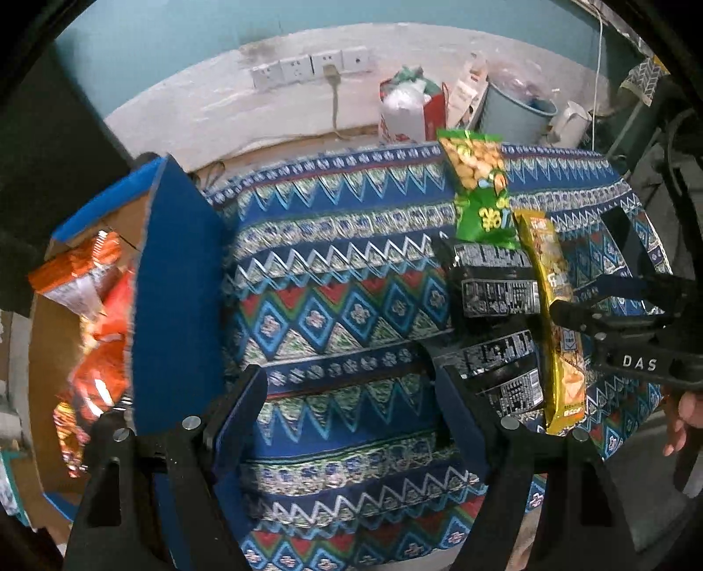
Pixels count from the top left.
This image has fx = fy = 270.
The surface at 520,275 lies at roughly 20.7 centimeters from the camera.
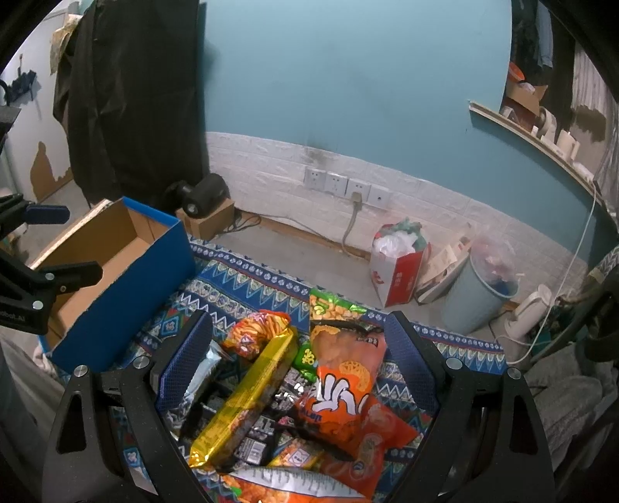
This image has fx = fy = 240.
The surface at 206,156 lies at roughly 100.9 centimeters from the camera.
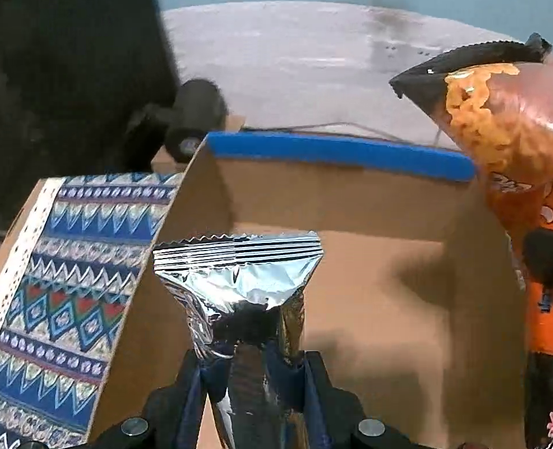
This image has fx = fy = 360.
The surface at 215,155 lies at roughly 29.3 centimeters from the camera.
